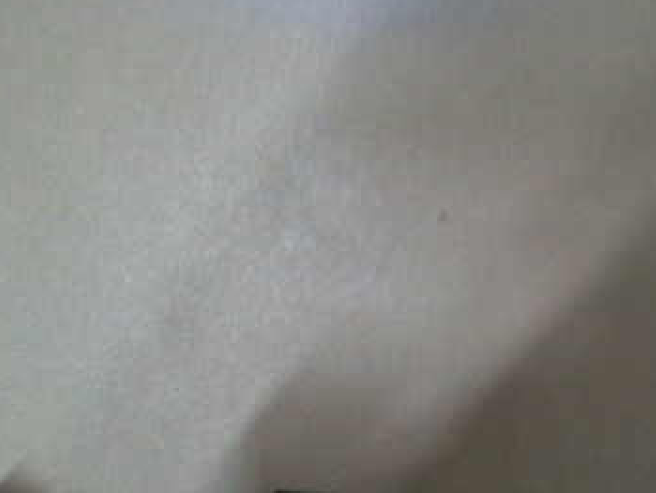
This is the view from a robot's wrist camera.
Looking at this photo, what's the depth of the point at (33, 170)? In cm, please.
16.1
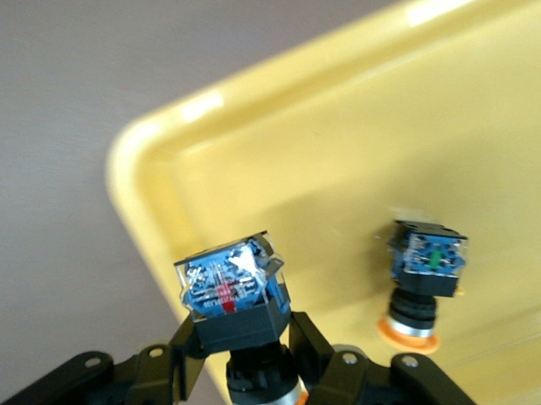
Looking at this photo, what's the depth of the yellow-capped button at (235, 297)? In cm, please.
12.7
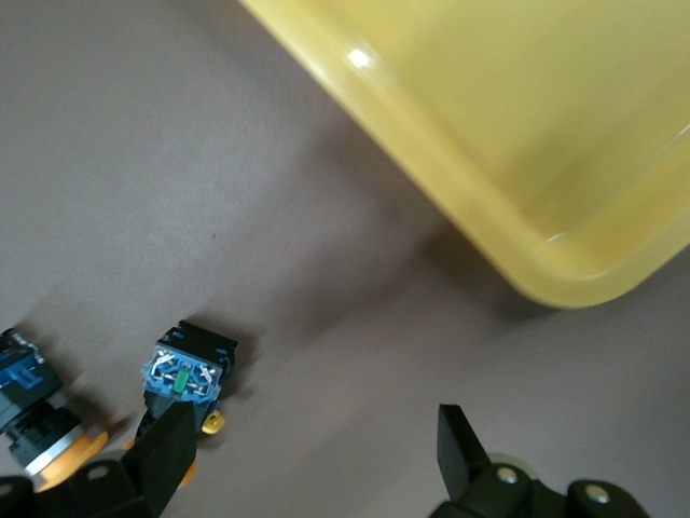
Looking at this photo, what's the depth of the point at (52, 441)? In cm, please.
20.4
